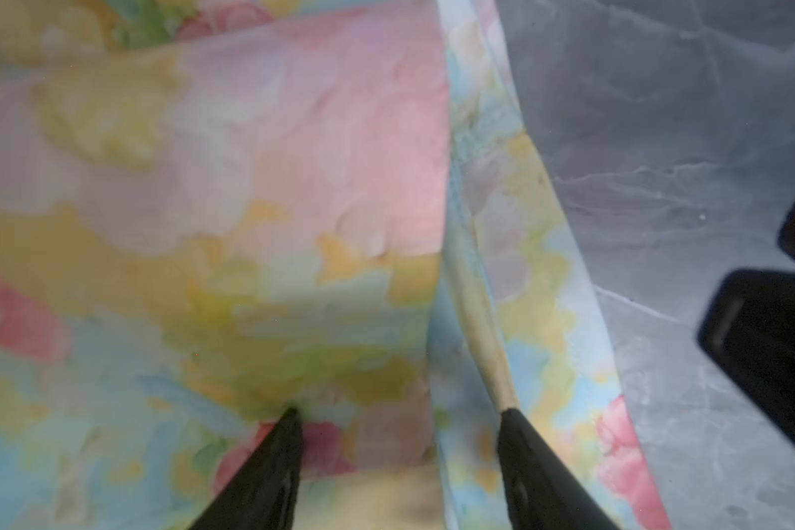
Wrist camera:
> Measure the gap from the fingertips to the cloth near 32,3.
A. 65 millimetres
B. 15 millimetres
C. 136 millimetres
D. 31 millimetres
C
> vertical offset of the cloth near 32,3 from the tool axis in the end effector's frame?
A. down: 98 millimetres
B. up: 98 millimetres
B
